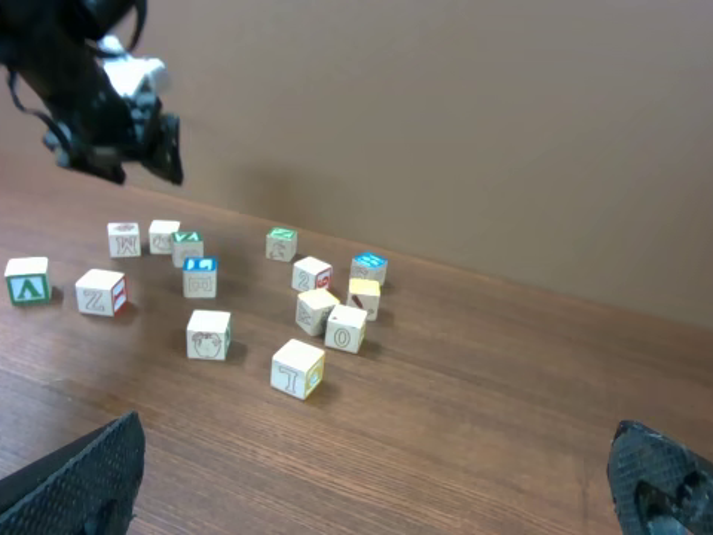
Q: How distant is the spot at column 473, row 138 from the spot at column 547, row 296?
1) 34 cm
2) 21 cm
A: 2) 21 cm
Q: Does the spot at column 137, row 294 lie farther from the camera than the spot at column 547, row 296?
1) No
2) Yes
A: 1) No
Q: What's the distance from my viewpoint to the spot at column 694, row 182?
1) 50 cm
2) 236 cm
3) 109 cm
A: 1) 50 cm
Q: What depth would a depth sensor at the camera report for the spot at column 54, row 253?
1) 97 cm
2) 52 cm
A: 2) 52 cm
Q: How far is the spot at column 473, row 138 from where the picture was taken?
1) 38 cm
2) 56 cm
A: 2) 56 cm
